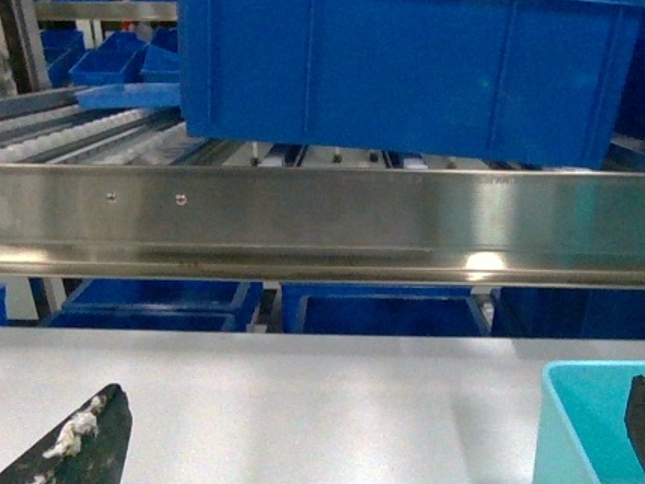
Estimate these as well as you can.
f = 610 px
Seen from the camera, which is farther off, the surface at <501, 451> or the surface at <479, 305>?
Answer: surface at <479, 305>
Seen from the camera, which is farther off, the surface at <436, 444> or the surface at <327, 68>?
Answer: surface at <327, 68>
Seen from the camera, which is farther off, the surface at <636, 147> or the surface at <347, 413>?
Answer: surface at <636, 147>
